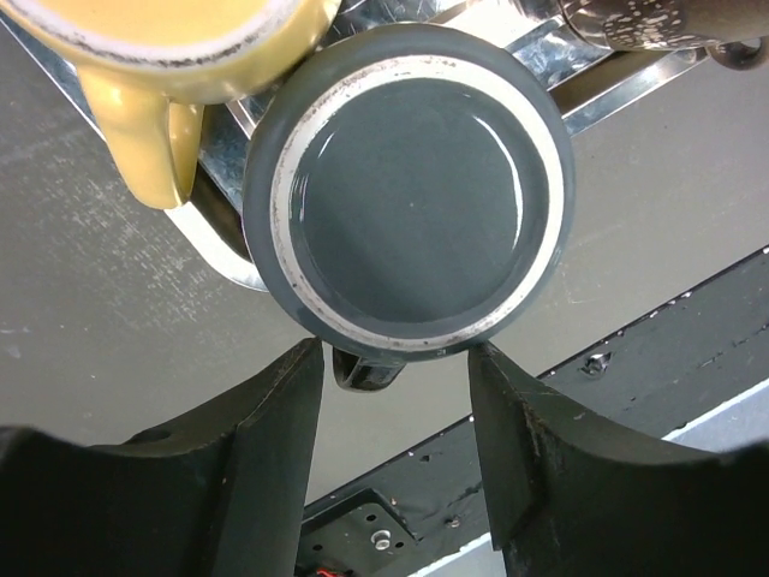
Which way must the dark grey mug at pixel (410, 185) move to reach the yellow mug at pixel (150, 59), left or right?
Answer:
left
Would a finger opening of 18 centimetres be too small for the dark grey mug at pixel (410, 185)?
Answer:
no
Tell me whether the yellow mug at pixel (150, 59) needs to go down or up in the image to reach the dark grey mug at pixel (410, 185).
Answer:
down
